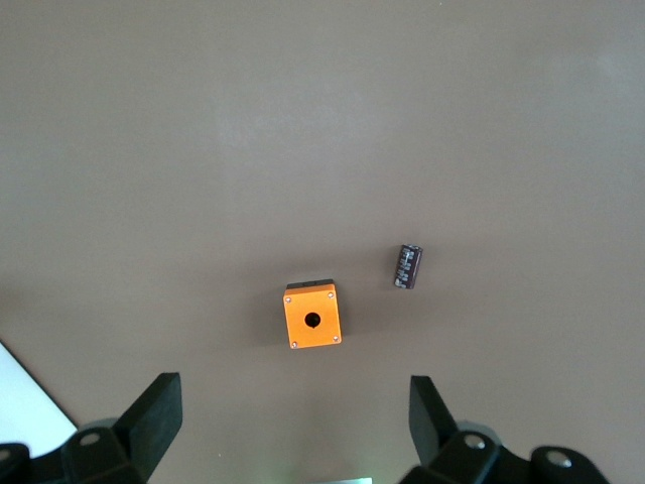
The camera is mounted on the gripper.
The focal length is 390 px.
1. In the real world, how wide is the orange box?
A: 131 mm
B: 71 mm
B: 71 mm
